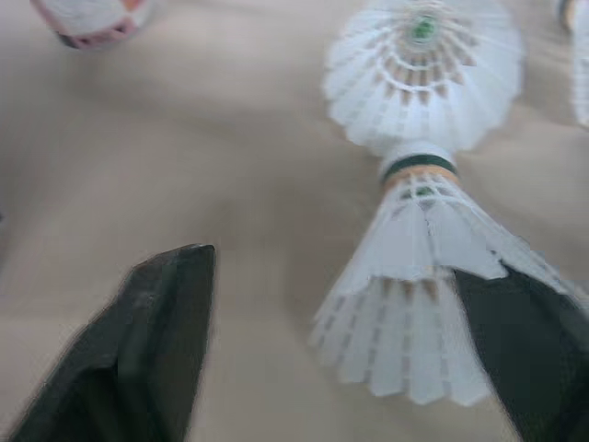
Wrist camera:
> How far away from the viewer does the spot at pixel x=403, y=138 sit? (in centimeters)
15.1 cm.
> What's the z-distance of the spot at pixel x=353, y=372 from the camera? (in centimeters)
10.5 cm.
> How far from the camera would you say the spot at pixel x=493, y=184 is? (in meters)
0.137 m.
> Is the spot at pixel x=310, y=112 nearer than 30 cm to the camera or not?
Yep.
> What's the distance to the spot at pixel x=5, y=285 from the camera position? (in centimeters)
14.1 cm.
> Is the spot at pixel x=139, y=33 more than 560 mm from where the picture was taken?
Nope.
